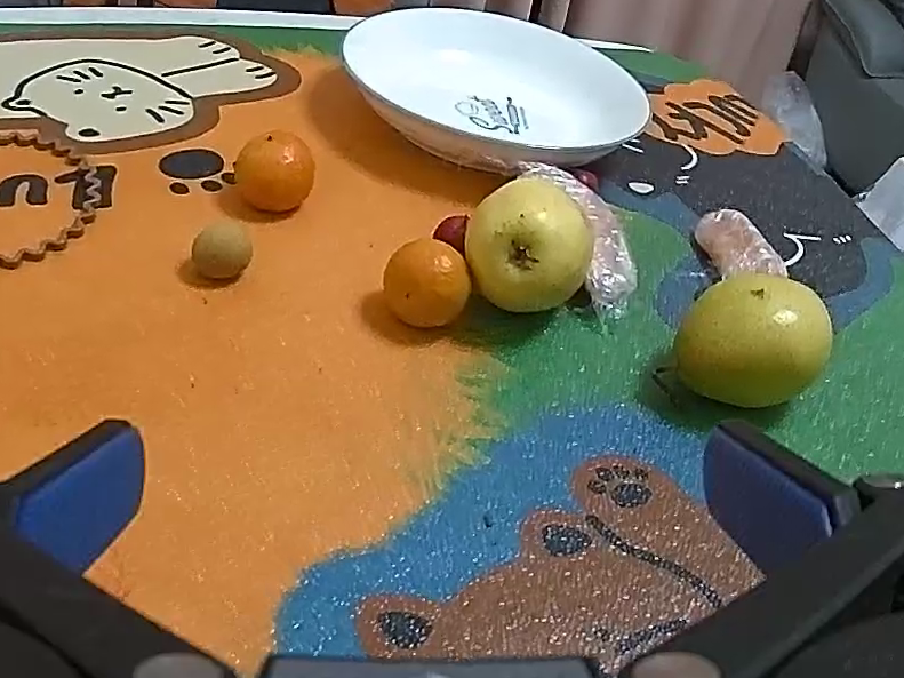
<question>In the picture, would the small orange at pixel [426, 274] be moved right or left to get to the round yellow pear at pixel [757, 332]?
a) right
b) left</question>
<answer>a)</answer>
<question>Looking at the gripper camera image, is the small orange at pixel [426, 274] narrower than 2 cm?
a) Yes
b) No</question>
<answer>b)</answer>
